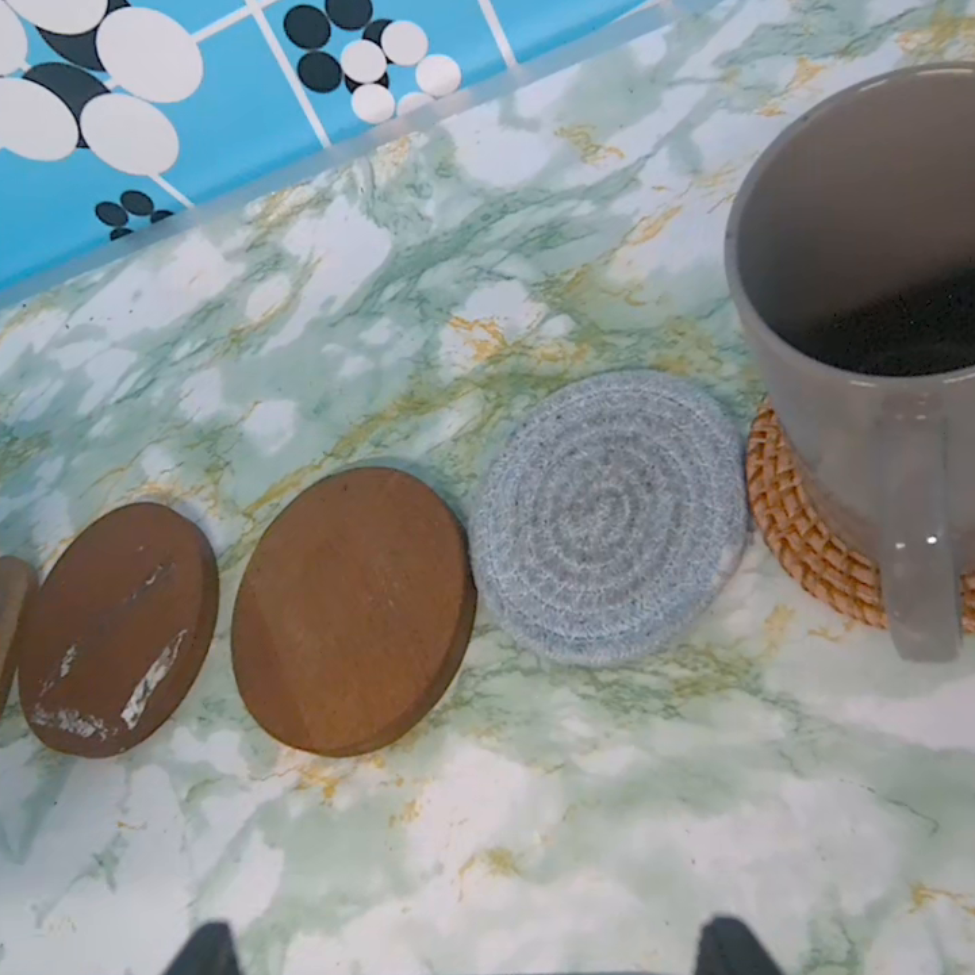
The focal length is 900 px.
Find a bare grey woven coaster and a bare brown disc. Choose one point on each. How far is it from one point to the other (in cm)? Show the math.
Bare grey woven coaster: pixel (611, 511), depth ~ 32.7 cm
Bare brown disc: pixel (352, 610), depth ~ 35.4 cm
Difference in the image plane ~ 10.4 cm
Depth difference = 35.4 - 32.7 = 2.7 cm
Total distance = sqrt(difference in the image plane**2 + depth difference**2) = sqrt(10.4**2 + 2.7**2) = 10.7 cm
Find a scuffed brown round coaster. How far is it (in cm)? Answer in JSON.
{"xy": [118, 624], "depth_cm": 41.0}
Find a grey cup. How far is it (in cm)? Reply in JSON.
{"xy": [933, 281], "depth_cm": 25.4}
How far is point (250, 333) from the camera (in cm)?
46.9
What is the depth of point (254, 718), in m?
0.354
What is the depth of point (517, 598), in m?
0.330
